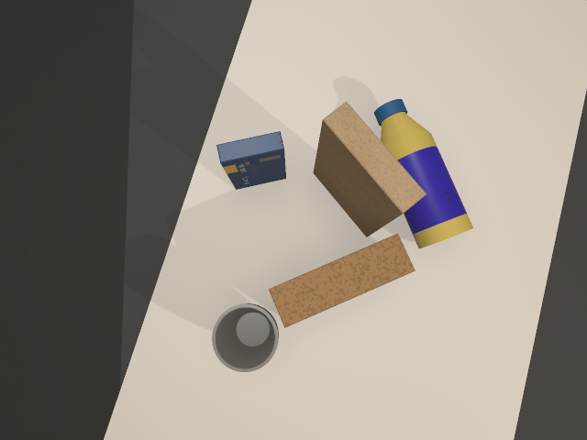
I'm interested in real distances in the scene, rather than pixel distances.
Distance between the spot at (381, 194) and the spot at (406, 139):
12 centimeters
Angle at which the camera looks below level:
82°
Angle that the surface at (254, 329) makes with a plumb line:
90°
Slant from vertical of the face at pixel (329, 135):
1°
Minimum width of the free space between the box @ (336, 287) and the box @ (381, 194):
1 centimeter
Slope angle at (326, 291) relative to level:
0°
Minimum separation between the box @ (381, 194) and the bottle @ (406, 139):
2 centimeters
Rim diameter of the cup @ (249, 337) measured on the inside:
5 centimeters
